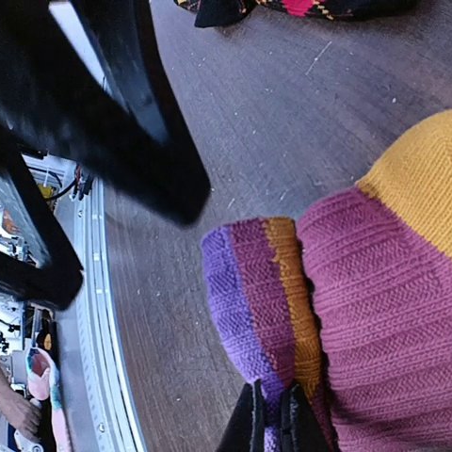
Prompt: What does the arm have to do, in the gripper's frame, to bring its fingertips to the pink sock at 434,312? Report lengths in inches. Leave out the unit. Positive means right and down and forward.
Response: 1.5, -1.6, -0.4

